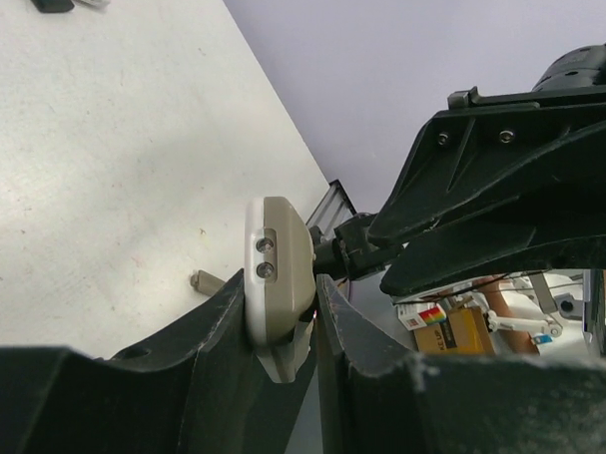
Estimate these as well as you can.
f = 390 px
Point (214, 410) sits 0.077 m from the camera.
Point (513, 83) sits 0.692 m from the camera.
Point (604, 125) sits 0.148 m from the camera.
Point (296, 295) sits 0.113 m from the camera.
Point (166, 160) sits 0.446 m from the camera.
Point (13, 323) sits 0.259 m from the camera.
